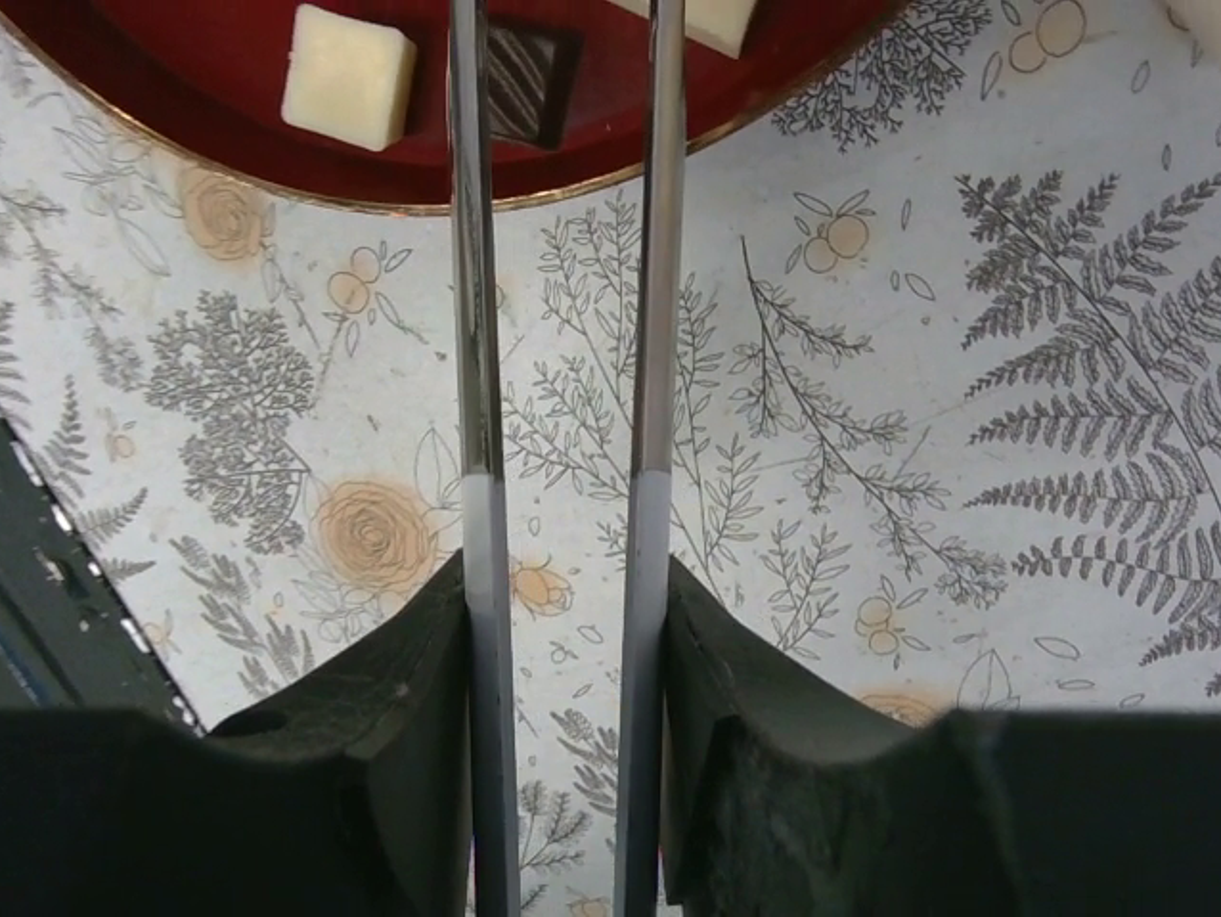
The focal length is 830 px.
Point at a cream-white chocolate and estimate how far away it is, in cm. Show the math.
Pixel: (347, 89)
Edge pixels: (289, 64), (407, 96)
Apparent size = sqrt((407 - 289)^2 + (96 - 64)^2) = 122 px
True size ≈ 2.9 cm
Depth = focal length * true size / apparent size = 830 * 2.9 / 122 = 19.7 cm
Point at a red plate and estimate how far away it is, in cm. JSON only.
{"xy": [178, 60], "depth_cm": 21.3}
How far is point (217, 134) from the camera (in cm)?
20.6
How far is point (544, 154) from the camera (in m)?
0.20
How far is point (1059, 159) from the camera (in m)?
0.19
